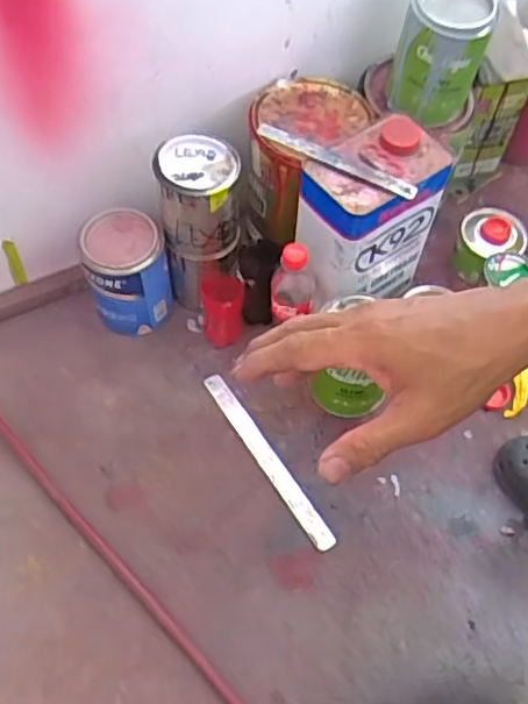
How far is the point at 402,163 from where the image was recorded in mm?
805

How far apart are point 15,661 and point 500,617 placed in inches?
22.31

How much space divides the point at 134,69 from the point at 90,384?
39.4 cm

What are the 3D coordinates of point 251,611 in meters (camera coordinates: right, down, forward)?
(-0.015, 0.305, 0.739)

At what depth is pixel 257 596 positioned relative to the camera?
29.53 inches

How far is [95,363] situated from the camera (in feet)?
3.055

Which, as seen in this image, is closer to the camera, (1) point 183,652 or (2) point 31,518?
(1) point 183,652

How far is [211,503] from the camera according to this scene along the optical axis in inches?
31.85

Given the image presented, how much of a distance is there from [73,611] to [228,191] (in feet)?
1.713

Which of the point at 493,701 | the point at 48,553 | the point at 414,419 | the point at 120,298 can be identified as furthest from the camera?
the point at 120,298

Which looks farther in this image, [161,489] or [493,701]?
[161,489]

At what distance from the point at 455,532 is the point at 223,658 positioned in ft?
1.090

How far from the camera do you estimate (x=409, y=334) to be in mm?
367

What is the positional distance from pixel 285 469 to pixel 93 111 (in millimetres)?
508

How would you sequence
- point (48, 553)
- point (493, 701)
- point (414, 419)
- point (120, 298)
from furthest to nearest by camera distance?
point (120, 298) → point (48, 553) → point (493, 701) → point (414, 419)

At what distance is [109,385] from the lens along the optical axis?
2.977 ft

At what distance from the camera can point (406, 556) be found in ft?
2.595

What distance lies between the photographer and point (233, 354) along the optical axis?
94.5cm

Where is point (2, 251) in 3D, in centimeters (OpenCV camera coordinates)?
(-34.4, -12.5, 92.3)

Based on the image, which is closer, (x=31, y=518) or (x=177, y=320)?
(x=31, y=518)

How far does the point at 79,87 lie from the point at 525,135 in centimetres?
71.5

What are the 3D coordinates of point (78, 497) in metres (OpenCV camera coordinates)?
(-0.230, 0.183, 0.813)

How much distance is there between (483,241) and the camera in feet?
3.283
